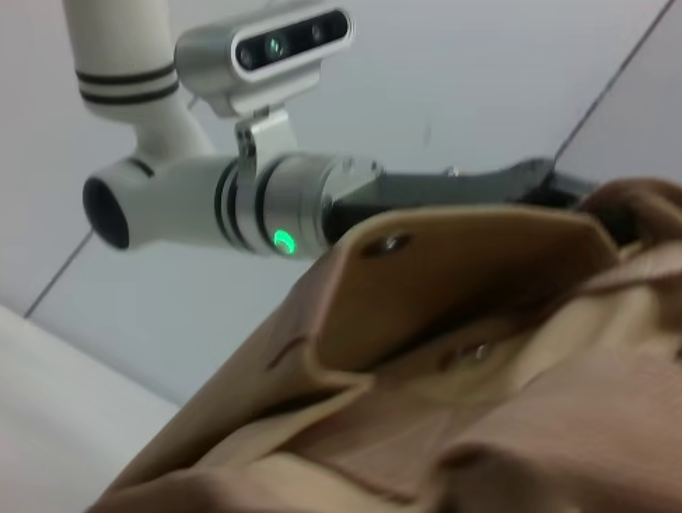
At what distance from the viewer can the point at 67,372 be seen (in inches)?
30.38

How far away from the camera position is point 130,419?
0.770 m

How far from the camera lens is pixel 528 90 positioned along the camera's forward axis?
1.042 meters

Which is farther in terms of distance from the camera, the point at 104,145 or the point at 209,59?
the point at 104,145

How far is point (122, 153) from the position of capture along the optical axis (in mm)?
857

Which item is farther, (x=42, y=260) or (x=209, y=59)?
(x=42, y=260)

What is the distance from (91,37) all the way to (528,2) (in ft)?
2.168

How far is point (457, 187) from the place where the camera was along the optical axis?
1.168 ft

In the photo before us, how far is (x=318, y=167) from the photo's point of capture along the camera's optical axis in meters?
0.389

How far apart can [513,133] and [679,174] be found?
202 millimetres

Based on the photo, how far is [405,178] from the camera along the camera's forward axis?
38.2 cm

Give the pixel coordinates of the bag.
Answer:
(482, 387)

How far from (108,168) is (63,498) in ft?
0.657

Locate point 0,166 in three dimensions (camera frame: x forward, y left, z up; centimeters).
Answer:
(81.4, 32.2, 8.6)

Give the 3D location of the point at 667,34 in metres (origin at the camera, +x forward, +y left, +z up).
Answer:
(1.055, -0.404, 0.275)

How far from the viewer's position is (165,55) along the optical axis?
496 millimetres

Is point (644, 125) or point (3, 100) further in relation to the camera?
point (644, 125)

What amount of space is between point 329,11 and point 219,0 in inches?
19.52
